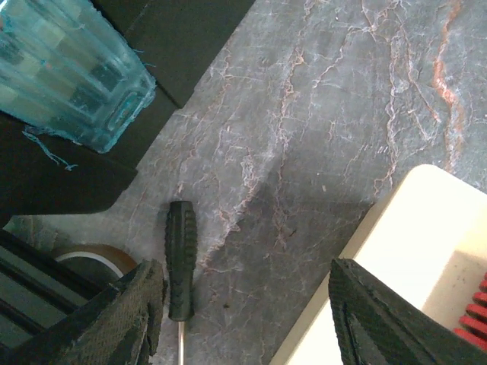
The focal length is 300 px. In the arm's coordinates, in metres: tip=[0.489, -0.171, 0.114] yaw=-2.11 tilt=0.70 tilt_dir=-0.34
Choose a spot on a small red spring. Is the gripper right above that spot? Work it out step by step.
Small red spring: at (474, 322)
Spot straight below the gripper: (277, 273)
Error right in the picture ≈ 0.097 m
Error up in the picture ≈ -0.022 m
Picture right, in the arm's axes = (cos(yaw), sin(yaw)) = (cos(-2.11), sin(-2.11)) = (-0.513, -0.858)
Picture up, in the arm's axes = (-sin(yaw), cos(yaw)) = (0.858, -0.513)
Move = error right × picture right + error up × picture up = 0.097 × (-0.513, -0.858) + (-0.022) × (0.858, -0.513) = (-0.069, -0.072) m
Target = tip + move = (0.489, -0.171) + (-0.069, -0.072) = (0.420, -0.243) m
Length of the move = √((-0.069)² + (-0.072)²) = 0.100 m
Lined up (within 0.02 m)? 0.100 ≥ 0.02, so no
